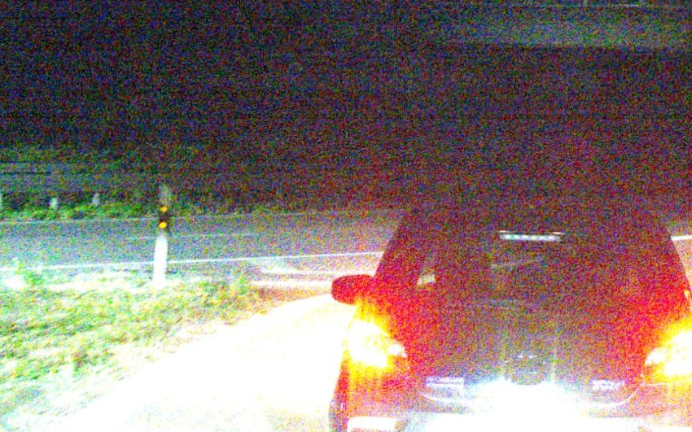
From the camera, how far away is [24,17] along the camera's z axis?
7410 centimetres

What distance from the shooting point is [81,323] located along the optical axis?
2409 cm

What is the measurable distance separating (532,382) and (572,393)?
0.16 metres

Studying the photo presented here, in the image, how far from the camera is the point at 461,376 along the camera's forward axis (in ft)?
34.0

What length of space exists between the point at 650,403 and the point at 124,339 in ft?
37.8

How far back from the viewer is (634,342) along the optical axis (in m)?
10.4

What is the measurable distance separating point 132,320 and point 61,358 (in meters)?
3.96

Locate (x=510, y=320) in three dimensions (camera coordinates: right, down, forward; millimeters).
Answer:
(614, 392, 10429)

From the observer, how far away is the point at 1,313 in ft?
81.2

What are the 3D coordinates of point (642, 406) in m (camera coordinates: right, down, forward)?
(1.11, 0.71, 10.35)

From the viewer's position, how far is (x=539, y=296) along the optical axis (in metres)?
10.7

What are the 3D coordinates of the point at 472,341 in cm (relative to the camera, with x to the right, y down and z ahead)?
(47, 47, 1042)

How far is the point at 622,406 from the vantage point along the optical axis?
1033cm

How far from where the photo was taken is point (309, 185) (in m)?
56.2

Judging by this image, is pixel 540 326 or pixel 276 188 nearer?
pixel 540 326

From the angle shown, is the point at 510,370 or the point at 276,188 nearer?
the point at 510,370

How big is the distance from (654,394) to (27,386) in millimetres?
7854

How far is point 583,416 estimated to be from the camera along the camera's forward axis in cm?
1028

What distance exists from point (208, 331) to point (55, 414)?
666 centimetres

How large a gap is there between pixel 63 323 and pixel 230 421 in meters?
7.48
